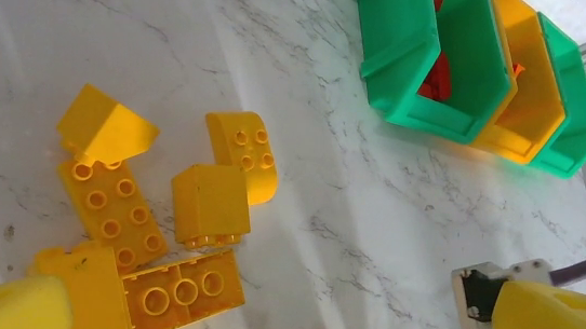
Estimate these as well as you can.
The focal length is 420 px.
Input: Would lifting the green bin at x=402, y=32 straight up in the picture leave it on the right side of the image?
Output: yes
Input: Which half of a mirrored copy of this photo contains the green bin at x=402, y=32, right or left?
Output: left
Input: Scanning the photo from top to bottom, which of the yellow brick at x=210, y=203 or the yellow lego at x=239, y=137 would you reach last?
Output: the yellow brick
